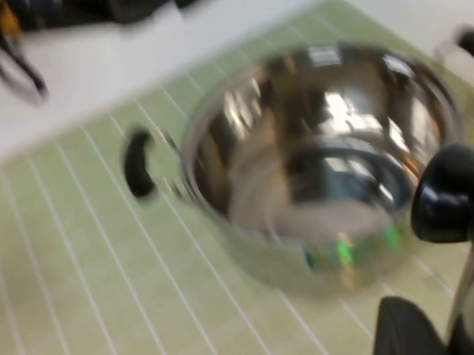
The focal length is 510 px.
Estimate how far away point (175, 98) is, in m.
0.69
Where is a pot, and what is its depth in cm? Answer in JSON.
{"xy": [304, 157], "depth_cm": 55.5}
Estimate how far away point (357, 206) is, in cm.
52.3
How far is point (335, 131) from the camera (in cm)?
54.1
